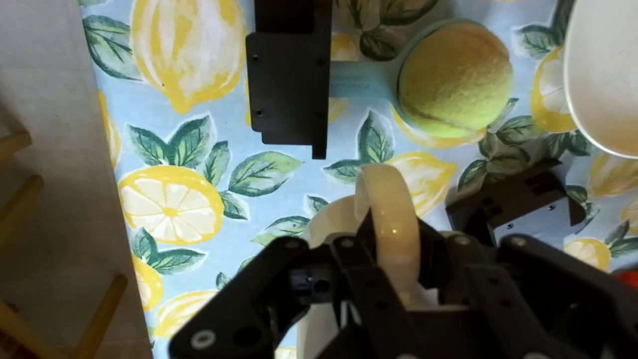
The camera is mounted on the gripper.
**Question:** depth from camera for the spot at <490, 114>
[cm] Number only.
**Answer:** 20.9

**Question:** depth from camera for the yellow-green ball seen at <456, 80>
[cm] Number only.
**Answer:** 19.8

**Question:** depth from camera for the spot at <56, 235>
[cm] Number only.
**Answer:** 115.3

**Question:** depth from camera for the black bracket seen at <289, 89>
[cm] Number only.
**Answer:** 20.9

